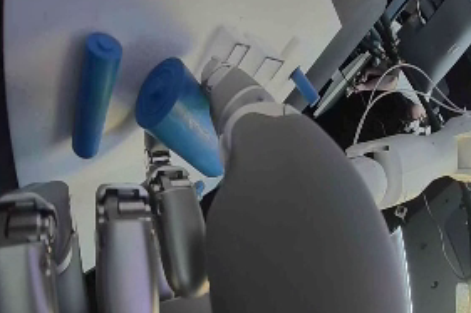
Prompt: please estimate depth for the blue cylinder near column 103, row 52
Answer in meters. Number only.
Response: 0.070

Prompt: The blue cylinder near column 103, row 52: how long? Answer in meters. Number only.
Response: 0.047

